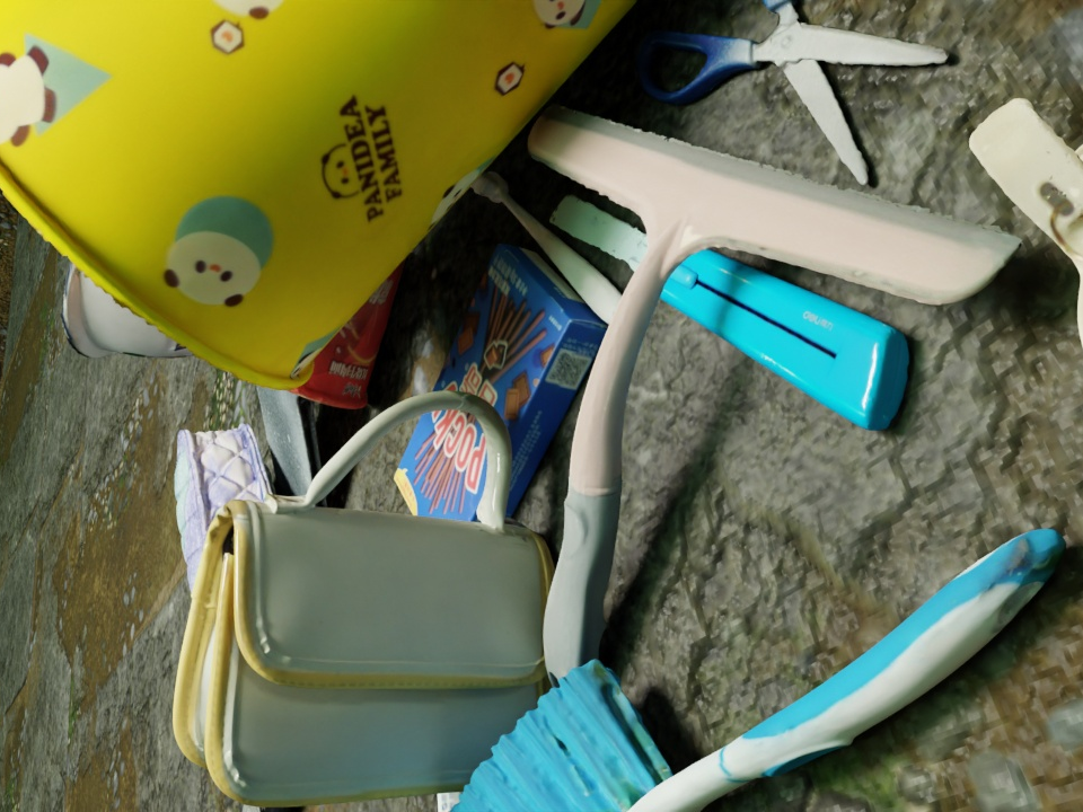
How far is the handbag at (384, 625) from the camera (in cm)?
45.4
